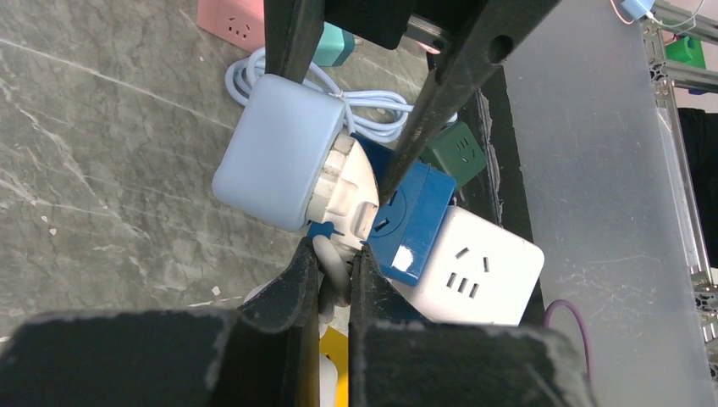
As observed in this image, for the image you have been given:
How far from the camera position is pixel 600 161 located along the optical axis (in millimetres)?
559

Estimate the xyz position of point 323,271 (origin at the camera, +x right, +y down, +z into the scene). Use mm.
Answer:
(-11, 21, 115)

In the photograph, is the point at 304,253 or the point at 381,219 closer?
the point at 304,253

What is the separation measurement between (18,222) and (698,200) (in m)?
1.213

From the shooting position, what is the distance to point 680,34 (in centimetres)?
73.1

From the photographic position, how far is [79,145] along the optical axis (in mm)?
274

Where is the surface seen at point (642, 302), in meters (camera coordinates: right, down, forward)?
(0.440, 0.149, 0.560)

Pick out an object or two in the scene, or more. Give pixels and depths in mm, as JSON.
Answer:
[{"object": "white plug", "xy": [351, 182], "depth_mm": 126}, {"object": "light-blue socket cube", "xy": [279, 153], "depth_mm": 111}]

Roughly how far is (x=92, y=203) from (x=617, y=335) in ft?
2.150

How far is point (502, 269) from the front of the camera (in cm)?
18.3

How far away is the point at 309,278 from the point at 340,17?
5.02 inches

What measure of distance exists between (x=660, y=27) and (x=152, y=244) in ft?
3.055

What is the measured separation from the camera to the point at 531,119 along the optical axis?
498 millimetres

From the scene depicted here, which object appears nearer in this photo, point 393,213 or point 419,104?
point 419,104

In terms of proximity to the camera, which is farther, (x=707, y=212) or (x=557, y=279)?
(x=707, y=212)

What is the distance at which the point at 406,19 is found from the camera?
0.160 meters

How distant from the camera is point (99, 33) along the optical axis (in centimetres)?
29.0

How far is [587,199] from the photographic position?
1.739 feet
